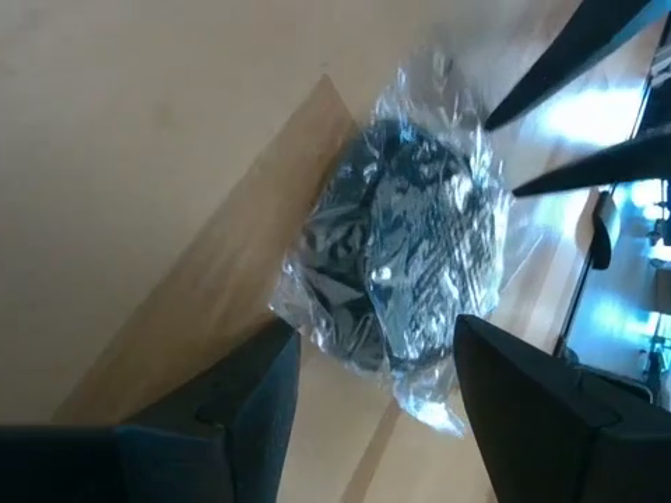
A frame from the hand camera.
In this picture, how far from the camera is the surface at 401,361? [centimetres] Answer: 14 centimetres
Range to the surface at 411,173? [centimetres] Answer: 14 centimetres
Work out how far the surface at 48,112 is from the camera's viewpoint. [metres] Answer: 0.07 metres
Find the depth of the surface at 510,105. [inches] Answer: 7 inches
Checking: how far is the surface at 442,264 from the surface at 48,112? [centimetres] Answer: 12 centimetres
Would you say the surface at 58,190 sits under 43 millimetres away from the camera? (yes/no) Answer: no
